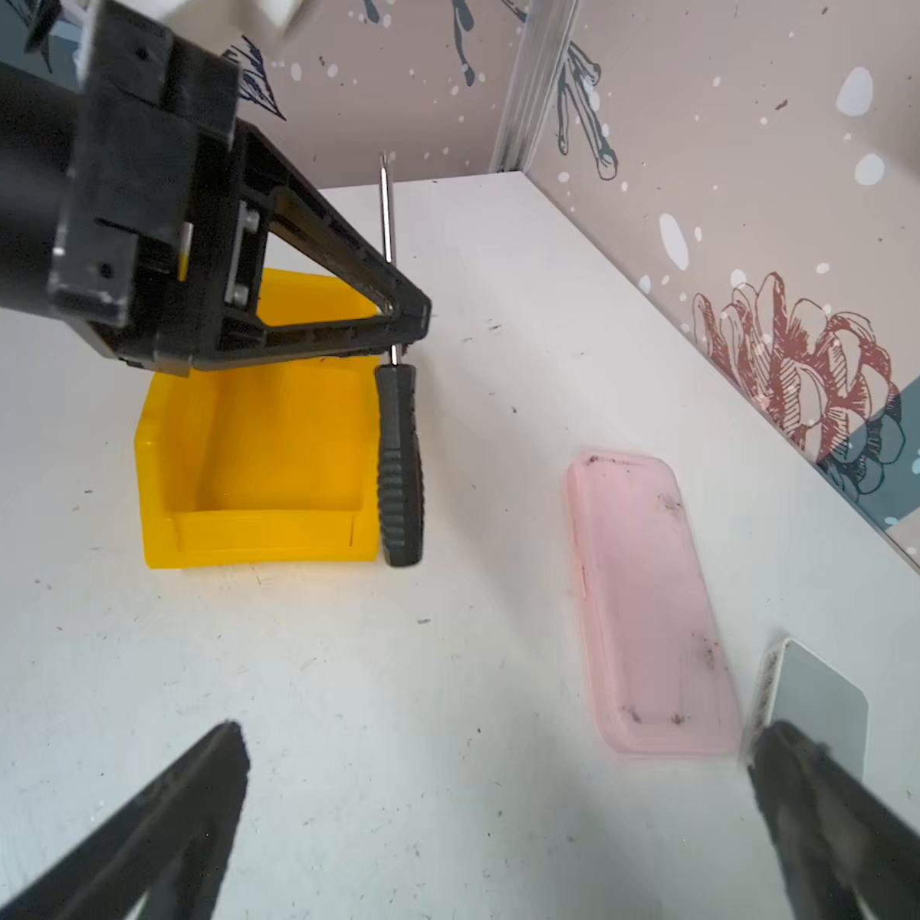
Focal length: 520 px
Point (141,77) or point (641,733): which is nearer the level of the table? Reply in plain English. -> It's point (641,733).
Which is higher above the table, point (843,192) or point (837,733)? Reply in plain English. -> It's point (843,192).
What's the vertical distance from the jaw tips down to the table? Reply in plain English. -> I'd estimate 8.6in.
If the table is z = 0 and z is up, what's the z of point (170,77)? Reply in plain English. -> Its height is 10.1in.
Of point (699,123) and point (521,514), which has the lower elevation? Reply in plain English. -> Point (521,514) is lower.
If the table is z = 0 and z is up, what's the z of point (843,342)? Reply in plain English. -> It's 3.3in up.
